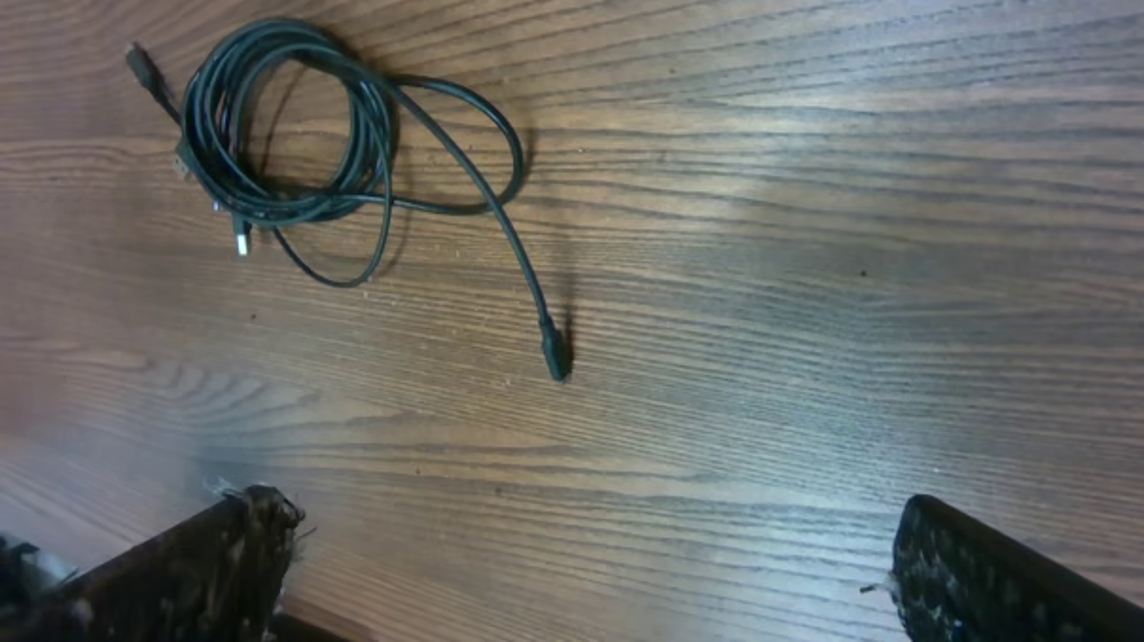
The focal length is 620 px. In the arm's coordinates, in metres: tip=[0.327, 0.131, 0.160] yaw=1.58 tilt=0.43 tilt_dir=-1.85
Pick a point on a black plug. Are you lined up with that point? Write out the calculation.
Black plug: at (557, 351)
Spot straight below the gripper: (775, 268)
Offset right in the picture ≈ -0.096 m
Offset up in the picture ≈ -0.051 m
Picture right, in the arm's axes = (cos(yaw), sin(yaw)) = (cos(1.58), sin(1.58)) = (-0.009, 1.000)
Picture up, in the arm's axes = (-sin(yaw), cos(yaw)) = (-1.000, -0.009)
Move = offset right × picture right + offset up × picture up = -0.096 × (-0.009, 1.000) + (-0.051) × (-1.000, -0.009) = (0.052, -0.096) m
New position = tip + move = (0.327, 0.131) + (0.052, -0.096) = (0.379, 0.035) m
Length of the move = √(0.052² + (-0.096)²) = 0.109 m
Lined up (within 0.02 m)? 0.109 ≥ 0.02, so no
